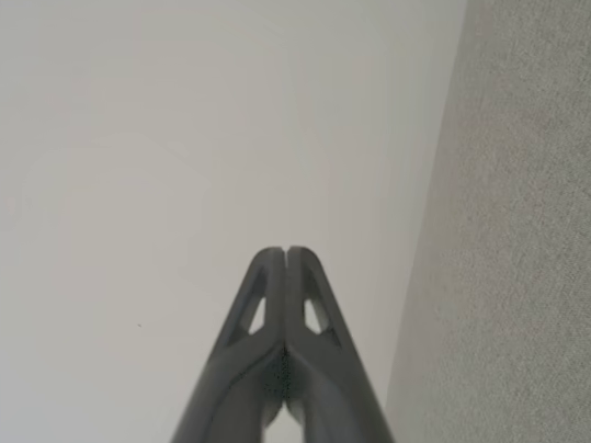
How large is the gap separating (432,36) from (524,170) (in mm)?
368

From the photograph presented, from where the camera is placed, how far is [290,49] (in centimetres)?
58.7

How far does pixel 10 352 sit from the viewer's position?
0.81 metres

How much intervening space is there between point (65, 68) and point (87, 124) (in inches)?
2.71

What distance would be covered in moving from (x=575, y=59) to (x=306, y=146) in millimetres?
448

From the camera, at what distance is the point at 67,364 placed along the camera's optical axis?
825 mm

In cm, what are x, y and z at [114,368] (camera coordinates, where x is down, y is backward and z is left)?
(22.0, -83.6, 27.2)

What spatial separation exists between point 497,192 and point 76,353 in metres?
0.71

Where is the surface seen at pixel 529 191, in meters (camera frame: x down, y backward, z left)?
(-0.014, -0.259, -0.110)

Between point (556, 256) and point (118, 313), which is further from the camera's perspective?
point (118, 313)

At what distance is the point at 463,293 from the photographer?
34.8 cm

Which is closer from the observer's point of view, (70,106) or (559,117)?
(559,117)

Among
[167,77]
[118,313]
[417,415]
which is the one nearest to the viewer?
[417,415]

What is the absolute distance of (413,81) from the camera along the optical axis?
613 mm

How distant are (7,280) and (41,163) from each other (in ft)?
0.63

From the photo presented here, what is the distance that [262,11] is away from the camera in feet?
1.84

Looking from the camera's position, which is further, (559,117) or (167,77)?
(167,77)

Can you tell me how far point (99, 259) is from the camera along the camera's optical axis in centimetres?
72.5

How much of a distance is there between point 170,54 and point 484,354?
1.450 ft

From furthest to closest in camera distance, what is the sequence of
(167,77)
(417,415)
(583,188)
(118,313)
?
(118,313)
(167,77)
(417,415)
(583,188)

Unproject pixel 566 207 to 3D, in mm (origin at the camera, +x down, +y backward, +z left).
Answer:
(-6, -229, -112)

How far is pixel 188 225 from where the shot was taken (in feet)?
2.32

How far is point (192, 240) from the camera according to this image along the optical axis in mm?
719
